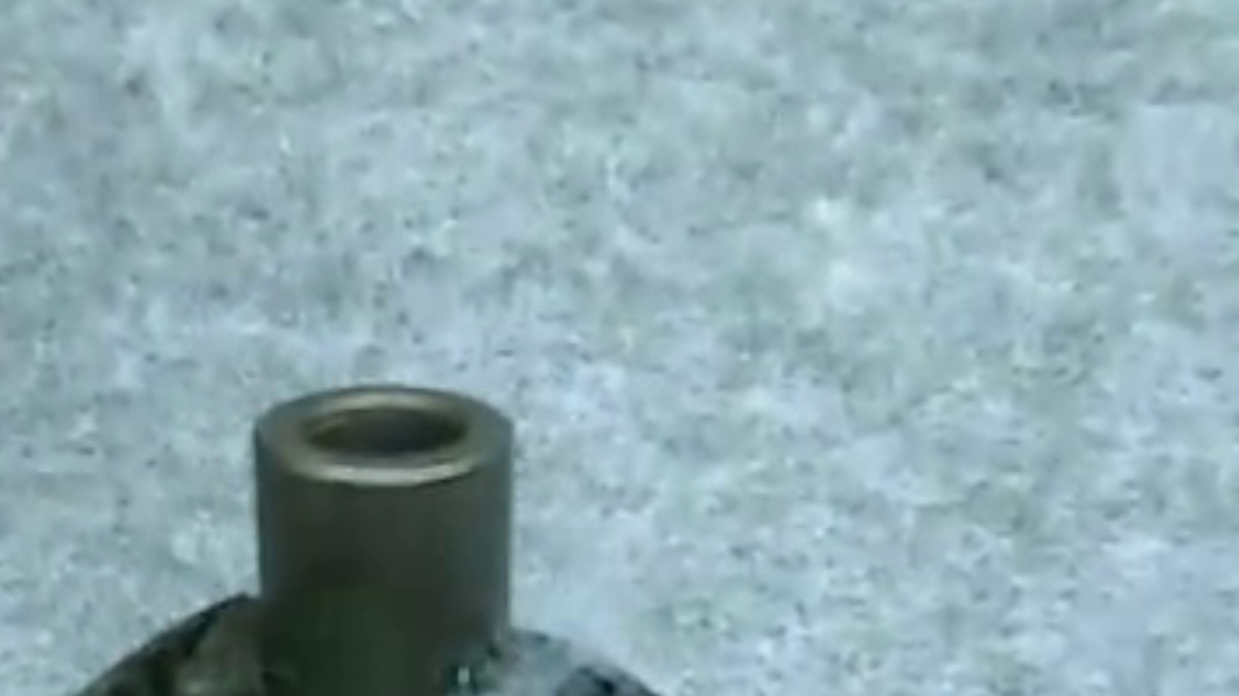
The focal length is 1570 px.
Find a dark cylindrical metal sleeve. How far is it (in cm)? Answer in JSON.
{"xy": [386, 484], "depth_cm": 10.3}
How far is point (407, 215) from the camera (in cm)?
15.8
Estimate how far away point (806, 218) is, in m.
0.158
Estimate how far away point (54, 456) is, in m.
0.156
